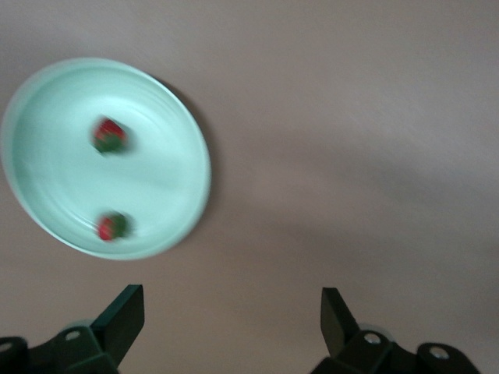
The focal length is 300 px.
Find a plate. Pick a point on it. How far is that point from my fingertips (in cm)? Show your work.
Where the fingertips would meet: pixel (232, 304), depth ~ 16.4 cm
Plate: pixel (182, 144), depth ~ 30.6 cm
Forward = object depth - fingertip depth = 30.6 - 16.4 = 14.2 cm
Right of the fingertips ~ -6.1 cm
Down from the fingertips ~ -10.9 cm
Straight-line distance = sqrt(forward**2 + right**2 + down**2) = sqrt(14.2**2 + (-6.1)**2 + (-10.9)**2) = 18.9 cm
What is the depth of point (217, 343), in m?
0.392
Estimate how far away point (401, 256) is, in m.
0.359
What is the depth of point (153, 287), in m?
0.367
